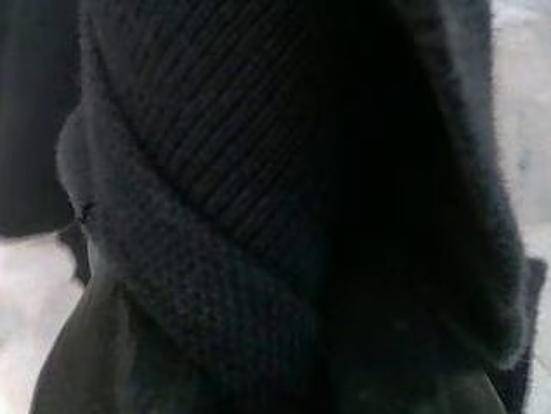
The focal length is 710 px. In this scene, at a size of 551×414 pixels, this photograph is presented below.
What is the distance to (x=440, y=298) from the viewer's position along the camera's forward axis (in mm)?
66

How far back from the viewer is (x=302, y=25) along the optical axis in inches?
2.25

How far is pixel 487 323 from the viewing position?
67 millimetres

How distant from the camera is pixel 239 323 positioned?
0.058 metres

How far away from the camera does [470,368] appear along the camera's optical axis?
62 millimetres

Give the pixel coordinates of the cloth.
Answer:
(288, 70)

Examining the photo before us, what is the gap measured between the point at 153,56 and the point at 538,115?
1006mm

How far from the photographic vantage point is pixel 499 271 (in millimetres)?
65

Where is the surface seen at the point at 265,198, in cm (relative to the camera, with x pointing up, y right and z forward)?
(0.1, -0.1, 6.0)

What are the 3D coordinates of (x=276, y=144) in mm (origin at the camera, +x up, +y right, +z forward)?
(5, 0, 59)

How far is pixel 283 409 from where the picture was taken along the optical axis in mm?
60

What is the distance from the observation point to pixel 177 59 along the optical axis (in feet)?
0.185
